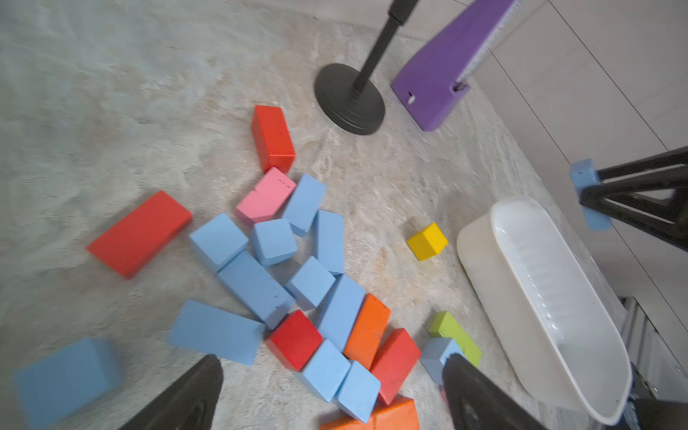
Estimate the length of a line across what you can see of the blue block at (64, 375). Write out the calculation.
Actual size ≈ 2.9 cm
Edge pixels: (53, 354), (80, 407)
Size in the image = √((80 - 53)² + (407 - 354)²) = 59 px
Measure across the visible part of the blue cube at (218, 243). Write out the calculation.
Actual size ≈ 3.1 cm
Edge pixels: (203, 225), (232, 258)
Size in the image = √((232 - 203)² + (258 - 225)²) = 44 px
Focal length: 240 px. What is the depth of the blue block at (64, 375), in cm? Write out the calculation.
Distance from the camera = focal length × actual size / size in the image = 240 × 2.9 / 59 = 11.8 cm
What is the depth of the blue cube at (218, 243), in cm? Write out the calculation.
Distance from the camera = focal length × actual size / size in the image = 240 × 3.1 / 44 = 16.9 cm
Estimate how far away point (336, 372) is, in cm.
17.7
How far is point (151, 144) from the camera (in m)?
0.208
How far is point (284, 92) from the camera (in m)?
0.301
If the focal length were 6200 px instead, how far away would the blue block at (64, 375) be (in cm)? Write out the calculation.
Distance from the camera = focal length × actual size / size in the image = 6200 × 2.9 / 59 = 304.7 cm
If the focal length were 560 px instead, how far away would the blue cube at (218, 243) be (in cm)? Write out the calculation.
Distance from the camera = focal length × actual size / size in the image = 560 × 3.1 / 44 = 39.5 cm
